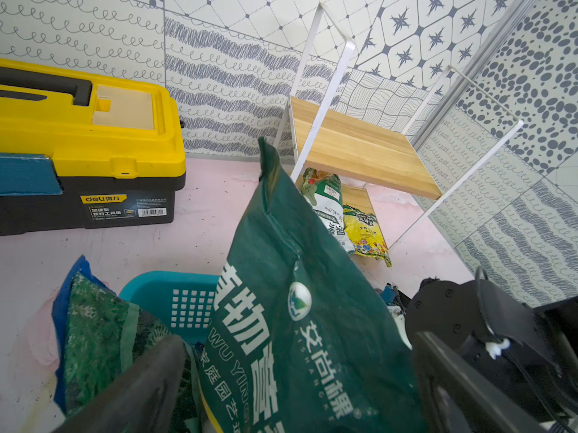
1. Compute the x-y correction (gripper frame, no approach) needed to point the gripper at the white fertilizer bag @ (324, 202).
right 2.2 inches; down 5.1 inches
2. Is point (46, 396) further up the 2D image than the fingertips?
no
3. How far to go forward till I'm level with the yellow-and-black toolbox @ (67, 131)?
9.1 inches
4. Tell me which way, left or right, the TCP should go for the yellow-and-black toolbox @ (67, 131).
left
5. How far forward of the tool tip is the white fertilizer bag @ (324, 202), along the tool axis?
15.8 inches
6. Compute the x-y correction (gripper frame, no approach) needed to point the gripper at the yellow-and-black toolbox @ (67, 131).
left 10.6 inches; up 1.5 inches
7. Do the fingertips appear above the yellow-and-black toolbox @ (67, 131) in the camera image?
no
